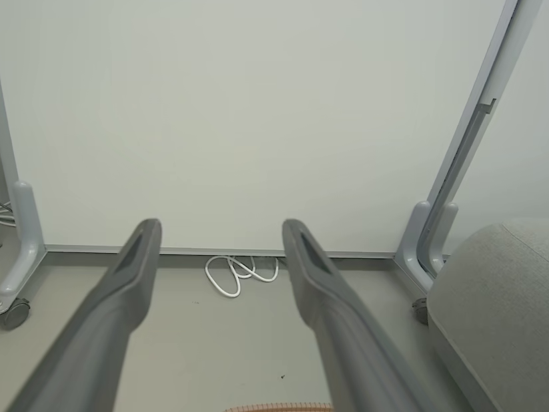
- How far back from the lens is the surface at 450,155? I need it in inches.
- The surface at 450,155 sits about 32.2 inches away.
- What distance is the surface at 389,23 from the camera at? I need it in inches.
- 25.3 inches, roughly.
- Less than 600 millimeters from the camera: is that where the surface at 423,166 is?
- No.
